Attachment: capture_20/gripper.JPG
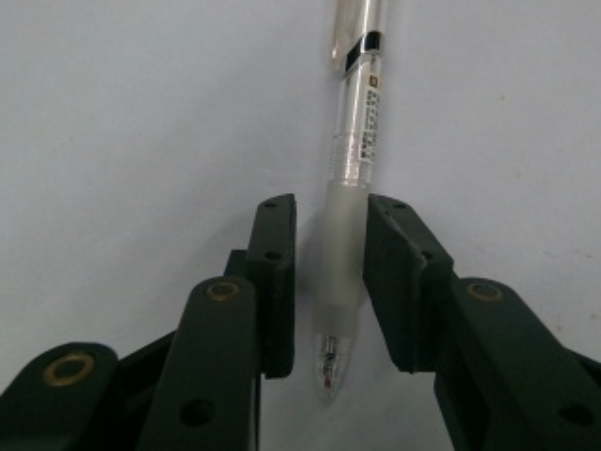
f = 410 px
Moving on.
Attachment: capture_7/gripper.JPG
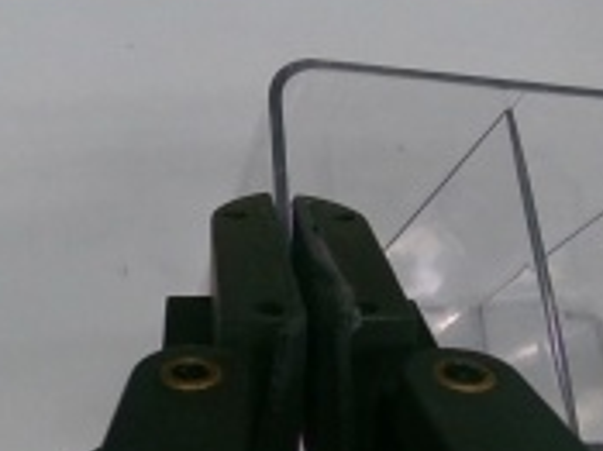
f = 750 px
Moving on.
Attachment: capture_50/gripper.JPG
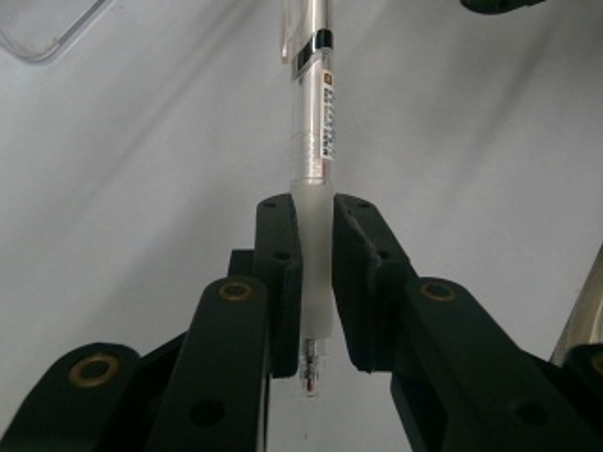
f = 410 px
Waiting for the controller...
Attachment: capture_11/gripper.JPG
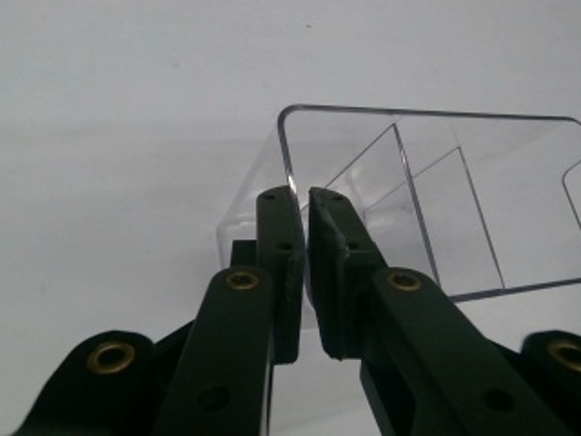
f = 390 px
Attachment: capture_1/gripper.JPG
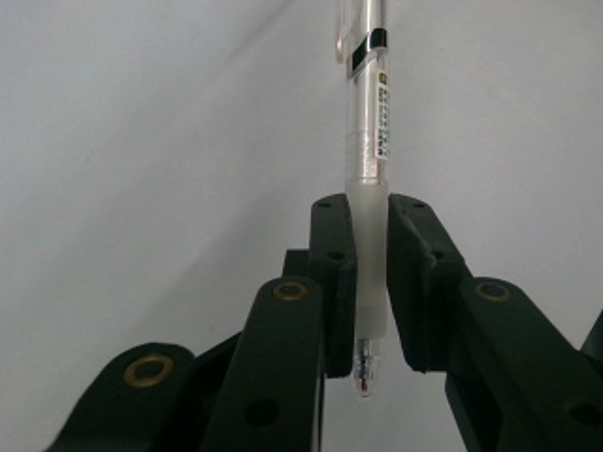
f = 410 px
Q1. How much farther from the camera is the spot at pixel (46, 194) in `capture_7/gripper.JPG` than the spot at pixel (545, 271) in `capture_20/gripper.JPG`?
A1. 9.6 centimetres

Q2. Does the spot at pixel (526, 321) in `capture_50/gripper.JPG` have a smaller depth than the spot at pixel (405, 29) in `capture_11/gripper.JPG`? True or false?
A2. true

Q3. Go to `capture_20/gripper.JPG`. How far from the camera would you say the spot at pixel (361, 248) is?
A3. ~9.9 centimetres

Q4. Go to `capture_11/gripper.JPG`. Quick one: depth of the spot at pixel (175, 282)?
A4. ~18.5 centimetres

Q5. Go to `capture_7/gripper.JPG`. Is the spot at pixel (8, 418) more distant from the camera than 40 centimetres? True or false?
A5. false

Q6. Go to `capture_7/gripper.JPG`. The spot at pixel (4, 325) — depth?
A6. ~18.8 centimetres

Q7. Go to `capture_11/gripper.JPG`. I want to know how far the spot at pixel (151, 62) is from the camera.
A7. ~21.8 centimetres

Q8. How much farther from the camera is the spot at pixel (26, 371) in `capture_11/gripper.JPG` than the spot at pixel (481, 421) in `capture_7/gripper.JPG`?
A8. 8.4 centimetres

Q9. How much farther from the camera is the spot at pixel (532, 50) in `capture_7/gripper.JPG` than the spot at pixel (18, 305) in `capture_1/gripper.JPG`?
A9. 13.2 centimetres

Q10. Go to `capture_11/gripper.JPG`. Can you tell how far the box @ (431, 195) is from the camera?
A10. ~25.2 centimetres

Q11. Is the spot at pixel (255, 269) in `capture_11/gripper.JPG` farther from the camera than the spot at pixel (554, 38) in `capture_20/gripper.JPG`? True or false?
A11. false

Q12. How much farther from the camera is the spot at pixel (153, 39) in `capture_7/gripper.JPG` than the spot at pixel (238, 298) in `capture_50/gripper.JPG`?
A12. 16.4 centimetres

